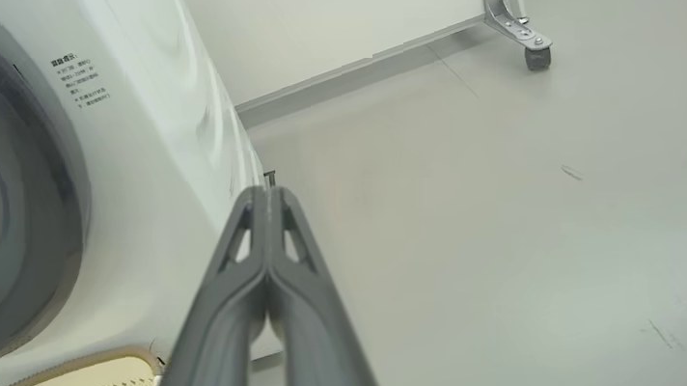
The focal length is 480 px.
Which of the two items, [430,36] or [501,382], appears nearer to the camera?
[501,382]

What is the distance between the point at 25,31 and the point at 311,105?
2.648 ft

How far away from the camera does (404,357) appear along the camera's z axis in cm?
59.0

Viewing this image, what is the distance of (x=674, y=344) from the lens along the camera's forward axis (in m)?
0.540

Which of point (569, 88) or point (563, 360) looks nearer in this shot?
point (563, 360)

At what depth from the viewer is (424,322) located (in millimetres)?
618

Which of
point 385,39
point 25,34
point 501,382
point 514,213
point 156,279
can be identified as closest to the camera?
point 25,34

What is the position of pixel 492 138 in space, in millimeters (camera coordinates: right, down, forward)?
(241, -93, 847)

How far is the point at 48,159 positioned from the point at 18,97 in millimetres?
51

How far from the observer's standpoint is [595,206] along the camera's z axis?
693mm

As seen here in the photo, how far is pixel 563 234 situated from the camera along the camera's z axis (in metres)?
0.672

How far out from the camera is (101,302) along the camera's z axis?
1.553 feet

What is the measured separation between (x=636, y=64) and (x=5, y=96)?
95.3cm

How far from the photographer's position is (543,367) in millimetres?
551

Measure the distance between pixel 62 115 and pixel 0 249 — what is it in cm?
14.2

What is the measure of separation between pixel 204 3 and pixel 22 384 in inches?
27.67

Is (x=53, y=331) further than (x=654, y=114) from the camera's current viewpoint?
No

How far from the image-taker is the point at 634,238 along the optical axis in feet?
2.109

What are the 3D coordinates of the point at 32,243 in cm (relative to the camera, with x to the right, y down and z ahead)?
(-26.1, 4.5, 36.5)

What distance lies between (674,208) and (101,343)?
0.702 metres

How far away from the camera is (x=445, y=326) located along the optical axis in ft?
1.998

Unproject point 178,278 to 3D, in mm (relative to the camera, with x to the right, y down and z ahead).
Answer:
(-170, 89, 478)

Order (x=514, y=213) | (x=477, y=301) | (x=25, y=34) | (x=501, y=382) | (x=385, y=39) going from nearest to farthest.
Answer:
1. (x=25, y=34)
2. (x=501, y=382)
3. (x=477, y=301)
4. (x=514, y=213)
5. (x=385, y=39)
